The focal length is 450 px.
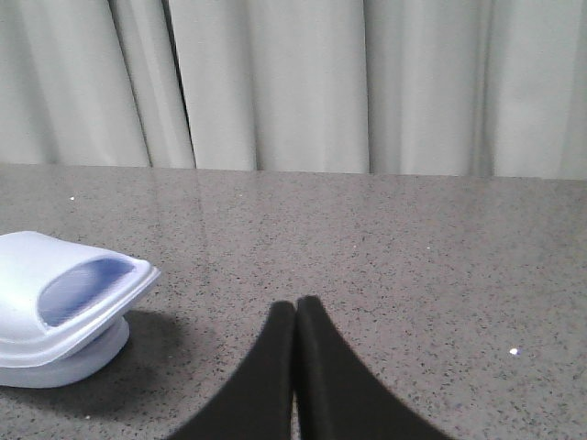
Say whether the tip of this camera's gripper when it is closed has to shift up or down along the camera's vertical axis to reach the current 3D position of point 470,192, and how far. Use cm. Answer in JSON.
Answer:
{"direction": "up", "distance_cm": 5.4}

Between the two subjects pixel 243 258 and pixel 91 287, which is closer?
pixel 91 287

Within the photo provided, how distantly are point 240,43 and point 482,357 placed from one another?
0.490 metres

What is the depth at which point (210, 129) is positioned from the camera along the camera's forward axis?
26.12 inches

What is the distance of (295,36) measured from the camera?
605 mm

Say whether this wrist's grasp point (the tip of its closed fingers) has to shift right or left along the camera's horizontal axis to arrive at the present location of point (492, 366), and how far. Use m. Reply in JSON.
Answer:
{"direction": "right", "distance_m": 0.135}

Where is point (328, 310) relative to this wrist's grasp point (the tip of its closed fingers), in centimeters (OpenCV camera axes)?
(2.6, 5.2, 26.1)

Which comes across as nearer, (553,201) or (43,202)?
(553,201)

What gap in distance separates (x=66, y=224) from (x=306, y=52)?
375 millimetres

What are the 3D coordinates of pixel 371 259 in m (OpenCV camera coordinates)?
(0.073, 0.049, 0.445)

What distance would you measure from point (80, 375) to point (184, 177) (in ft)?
1.287

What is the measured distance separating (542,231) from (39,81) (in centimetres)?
73.3

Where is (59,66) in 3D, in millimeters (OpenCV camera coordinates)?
(-359, -218, 683)

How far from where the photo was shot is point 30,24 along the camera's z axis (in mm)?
670

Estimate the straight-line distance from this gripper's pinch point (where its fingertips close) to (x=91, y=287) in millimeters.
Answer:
229

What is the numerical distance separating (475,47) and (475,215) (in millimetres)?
219

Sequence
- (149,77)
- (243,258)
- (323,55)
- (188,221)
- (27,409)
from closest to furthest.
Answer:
(27,409)
(243,258)
(188,221)
(323,55)
(149,77)

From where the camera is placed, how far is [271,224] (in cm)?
52.2

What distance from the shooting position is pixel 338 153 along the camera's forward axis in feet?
2.125

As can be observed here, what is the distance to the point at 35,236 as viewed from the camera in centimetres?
32.4

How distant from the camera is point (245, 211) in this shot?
0.555m

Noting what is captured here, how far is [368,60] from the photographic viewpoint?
60.0cm

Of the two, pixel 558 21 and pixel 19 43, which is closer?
pixel 558 21

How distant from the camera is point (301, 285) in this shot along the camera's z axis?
0.410 m

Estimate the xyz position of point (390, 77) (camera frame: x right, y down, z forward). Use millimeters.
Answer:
(125, -178, 603)

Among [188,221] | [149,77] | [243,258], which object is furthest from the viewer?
[149,77]

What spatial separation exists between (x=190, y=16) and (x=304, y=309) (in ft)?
1.911
